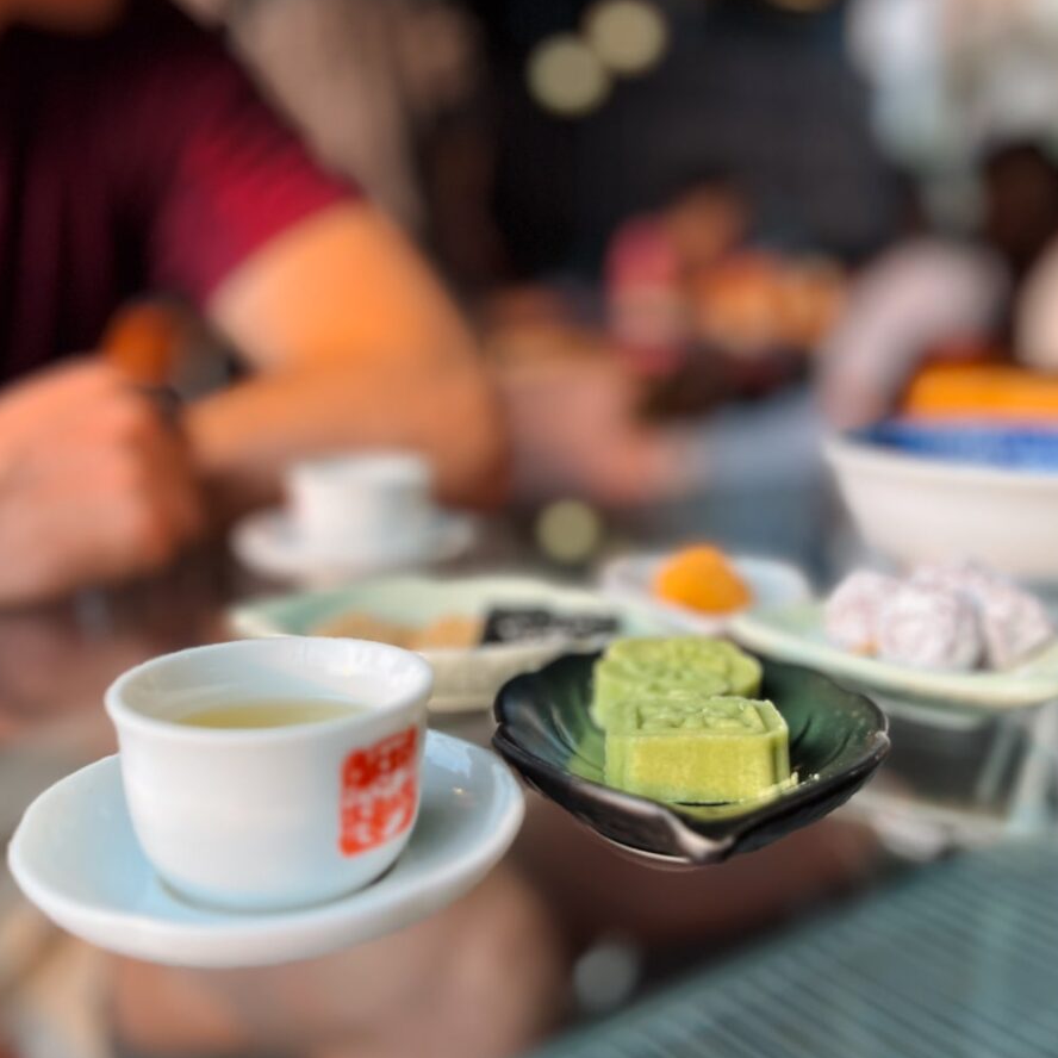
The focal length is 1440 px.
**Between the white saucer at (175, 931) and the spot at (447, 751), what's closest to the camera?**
the white saucer at (175, 931)

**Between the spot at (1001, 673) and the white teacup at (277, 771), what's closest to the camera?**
the white teacup at (277, 771)

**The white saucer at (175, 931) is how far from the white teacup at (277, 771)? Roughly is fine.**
around 4 cm

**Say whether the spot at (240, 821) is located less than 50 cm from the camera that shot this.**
yes

